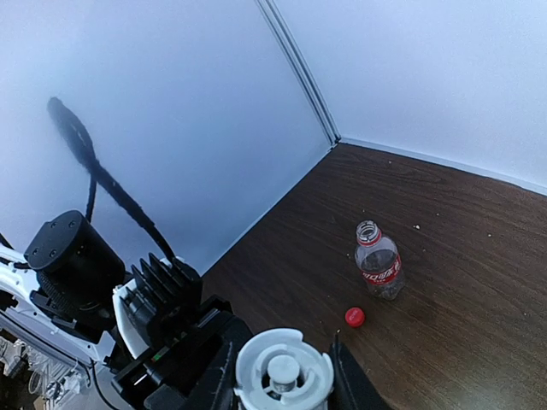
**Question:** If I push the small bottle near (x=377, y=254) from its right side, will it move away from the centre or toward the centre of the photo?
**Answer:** toward the centre

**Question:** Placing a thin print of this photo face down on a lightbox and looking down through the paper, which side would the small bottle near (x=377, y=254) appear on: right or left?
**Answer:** left

